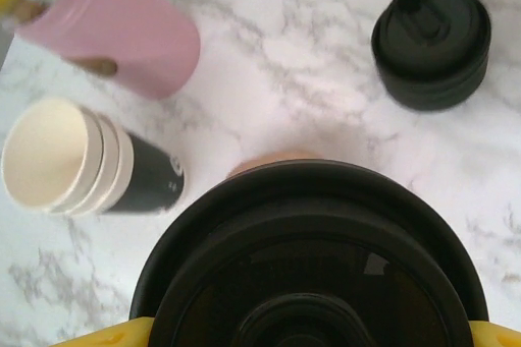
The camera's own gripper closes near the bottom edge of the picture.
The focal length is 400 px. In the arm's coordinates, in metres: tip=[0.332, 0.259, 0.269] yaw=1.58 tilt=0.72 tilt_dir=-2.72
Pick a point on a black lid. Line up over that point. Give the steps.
Black lid: at (313, 296)
Where the gripper would land: (310, 342)
Gap right in the image ≈ 0.005 m
Gap up in the image ≈ 0.011 m
Image right, in the arm's axes = (cos(yaw), sin(yaw)) = (cos(1.58), sin(1.58)) = (-0.009, 1.000)
Image up, in the arm's axes = (-sin(yaw), cos(yaw)) = (-1.000, -0.009)
Move = gap right × image right + gap up × image up = 0.005 × (-0.009, 1.000) + 0.011 × (-1.000, -0.009) = (-0.011, 0.005) m
New position = tip + move = (0.332, 0.259) + (-0.011, 0.005) = (0.321, 0.264) m
Length of the move = √((-0.011)² + 0.005²) = 0.012 m
Lined up before the move (within 0.02 m)? 0.012 < 0.02, so yes
